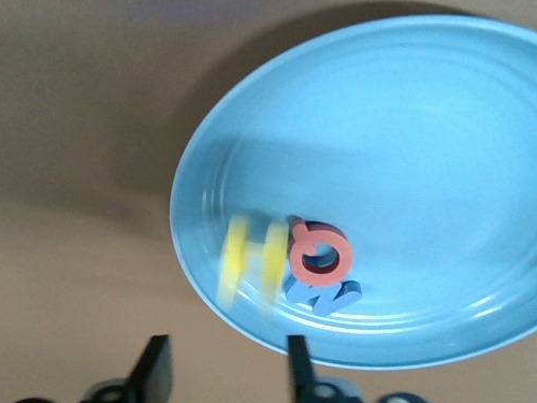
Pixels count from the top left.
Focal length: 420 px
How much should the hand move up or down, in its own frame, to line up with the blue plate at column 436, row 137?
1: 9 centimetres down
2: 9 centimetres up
2: 9 centimetres up
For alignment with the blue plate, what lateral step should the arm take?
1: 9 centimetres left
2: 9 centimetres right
2: 9 centimetres right
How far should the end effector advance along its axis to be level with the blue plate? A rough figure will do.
2 centimetres
